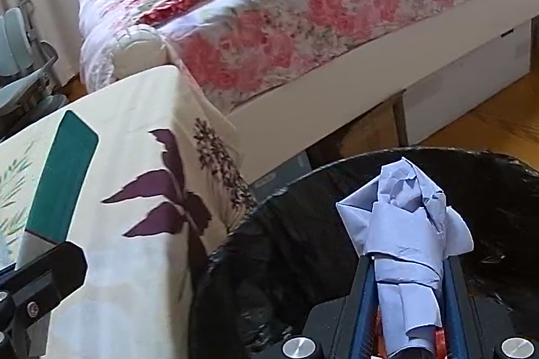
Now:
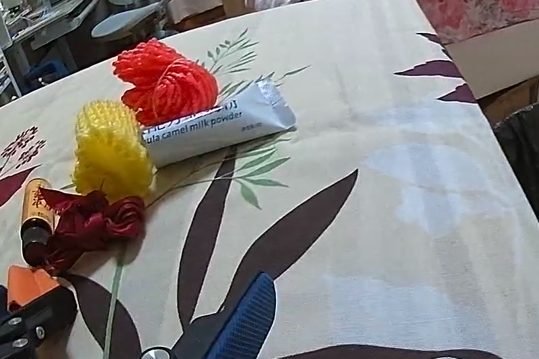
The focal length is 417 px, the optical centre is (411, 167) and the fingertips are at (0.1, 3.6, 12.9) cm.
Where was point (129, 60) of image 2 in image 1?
out of view
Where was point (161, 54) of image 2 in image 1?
out of view
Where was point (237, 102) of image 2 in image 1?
out of view
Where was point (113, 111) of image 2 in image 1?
out of view
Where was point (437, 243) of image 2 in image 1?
out of view
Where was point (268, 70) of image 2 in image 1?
[23, 205]
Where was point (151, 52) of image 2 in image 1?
out of view
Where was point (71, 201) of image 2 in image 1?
out of view
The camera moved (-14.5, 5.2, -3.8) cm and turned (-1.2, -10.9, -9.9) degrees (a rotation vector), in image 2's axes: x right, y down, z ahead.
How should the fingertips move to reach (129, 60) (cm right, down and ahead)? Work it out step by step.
In image 1: out of view, so can't triangulate
Estimated depth: about 23.1 cm
Right of the camera: about -19.3 cm
Down from the camera: about -7.4 cm
Offset = (right, down, depth) - fingertips = (-19.3, -7.4, 23.1) - (0.1, 3.6, 12.9) = (-19.4, -11.0, 10.2) cm
Would closing now pinch that exact spot? no
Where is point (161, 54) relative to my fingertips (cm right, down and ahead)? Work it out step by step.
In image 1: out of view, so can't triangulate
Estimated depth: about 23.3 cm
Right of the camera: about -16.6 cm
Down from the camera: about -7.6 cm
Offset = (right, down, depth) - fingertips = (-16.6, -7.6, 23.3) - (0.1, 3.6, 12.9) = (-16.7, -11.2, 10.4) cm
Would closing now pinch that exact spot? no
